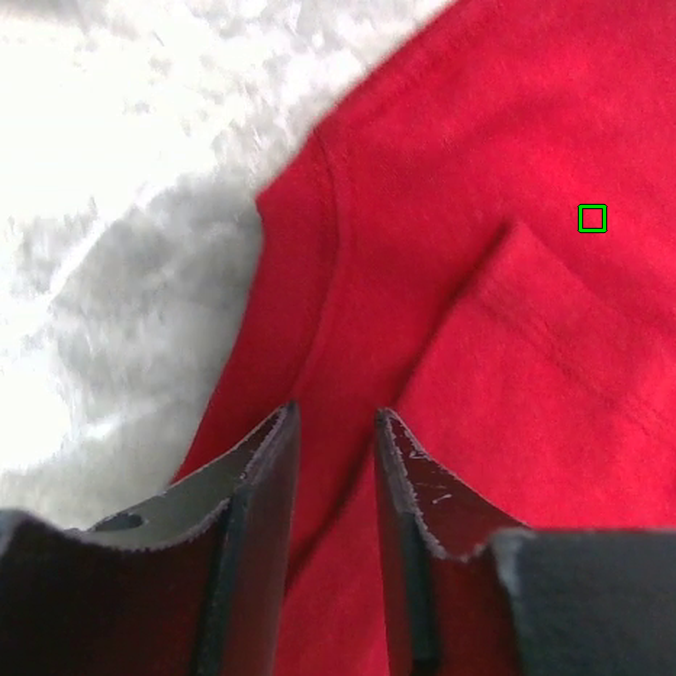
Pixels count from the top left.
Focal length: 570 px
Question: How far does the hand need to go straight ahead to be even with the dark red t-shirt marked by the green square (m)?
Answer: 0.069 m more.

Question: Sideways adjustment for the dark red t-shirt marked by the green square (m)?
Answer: That's 0.081 m right.

